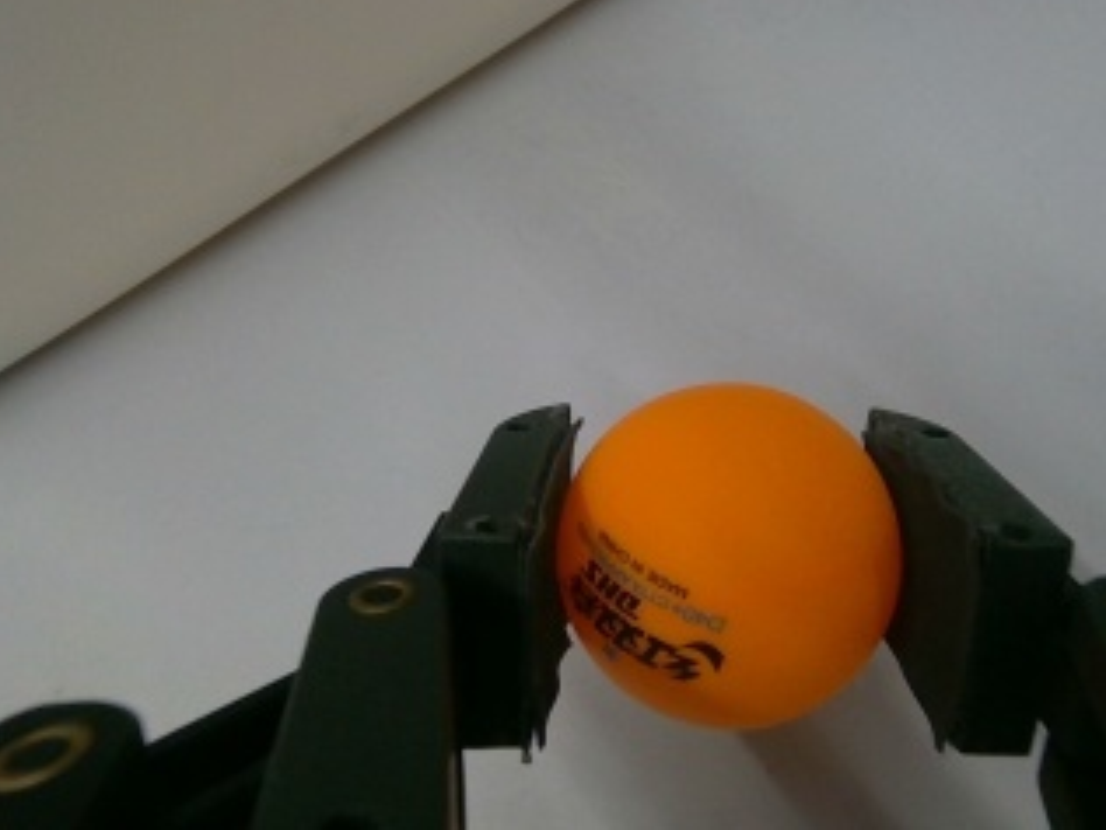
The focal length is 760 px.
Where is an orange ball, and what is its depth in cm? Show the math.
Location: (729, 541)
Edge pixels: (729, 386), (729, 726)
Size in pixels = 726 − 386 = 340 px
Real size ≈ 3.0 cm
Distance = focal length × real size ÷ size in pixels = 760 × 3.0 ÷ 340 = 6.7 cm
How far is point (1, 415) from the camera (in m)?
0.167
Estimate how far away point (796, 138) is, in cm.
17.5
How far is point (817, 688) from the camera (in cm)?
6.5
